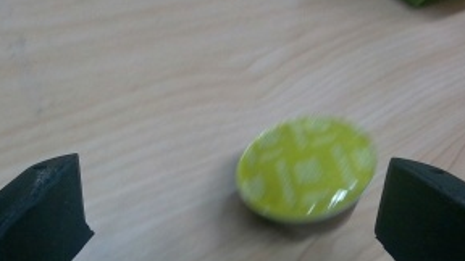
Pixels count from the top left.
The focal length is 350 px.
the yellow lid camera depth: 138 mm
object width the yellow lid: 54 mm
